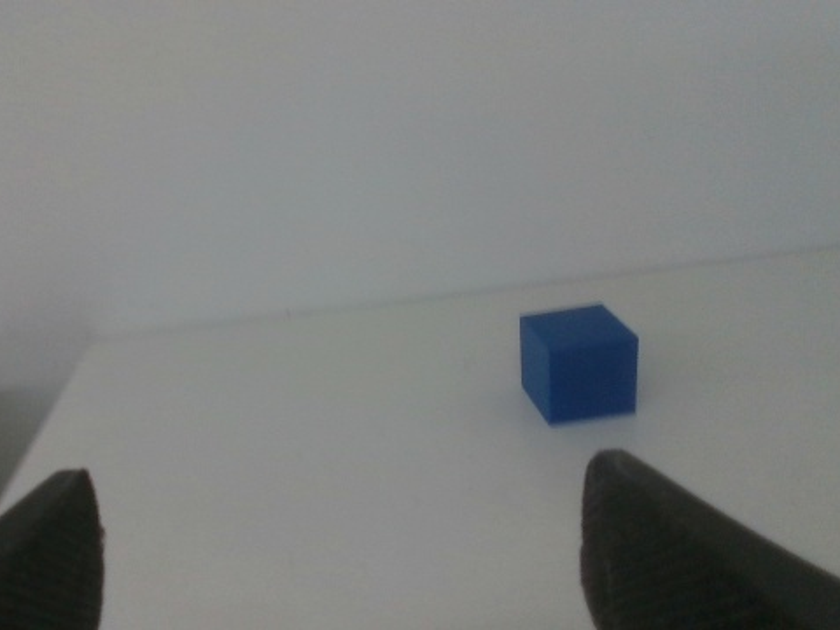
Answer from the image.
[request] teleop here, will the blue cube fit between the pads at 1 inch open? Return a boolean.
[reply] false
[request] Checking: how far is the blue cube from my camera right now? Report lengths in inches.
[reply] about 16.8 inches
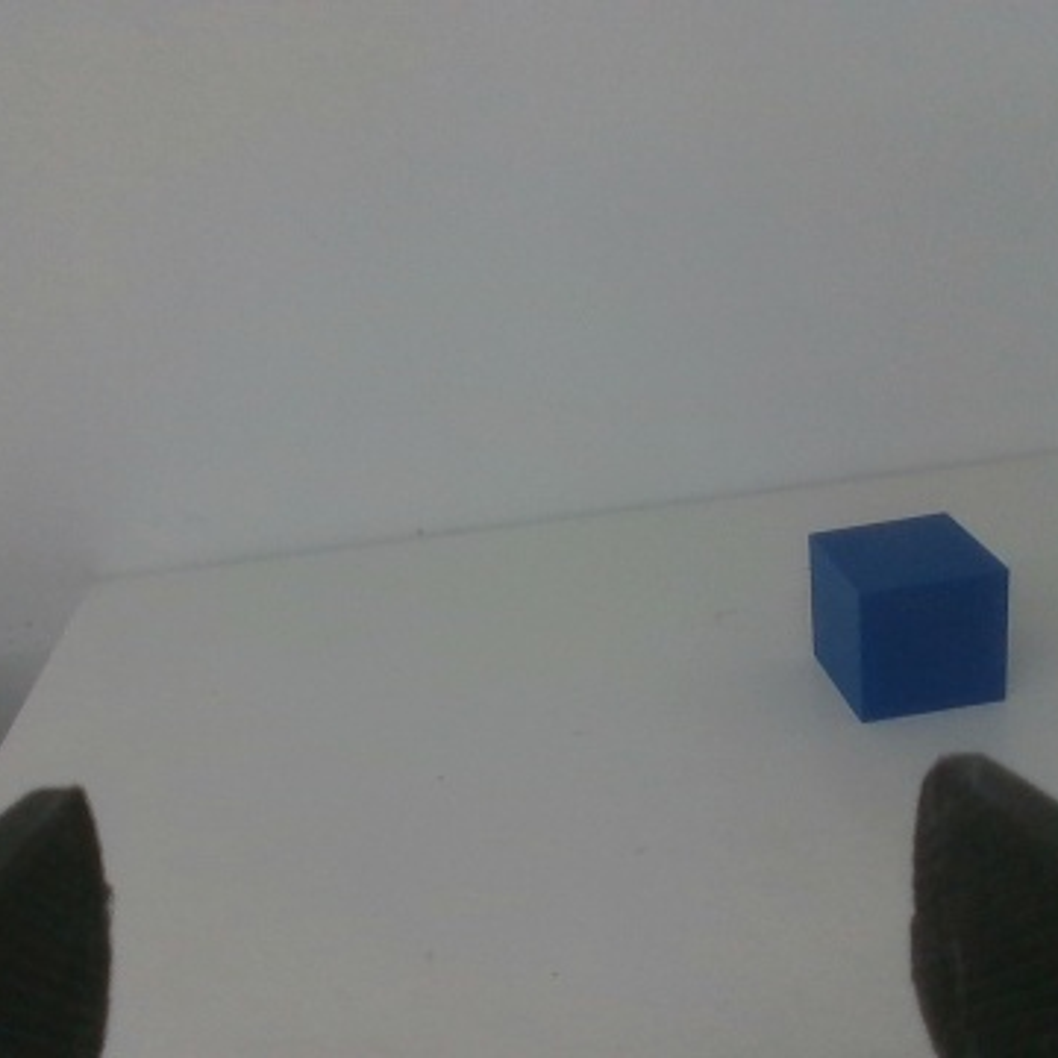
[request] Checking: how far is the blue cube from my camera right now? Report lengths in inches.
[reply] about 16.8 inches
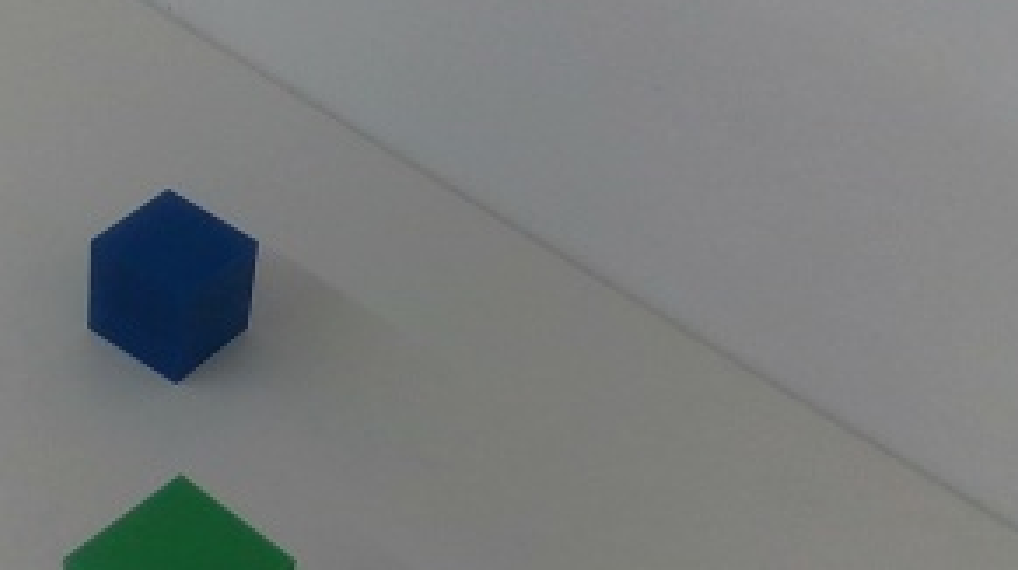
[request] Checking: how far is the blue cube from my camera right now? Report lengths in inches.
[reply] about 25.3 inches
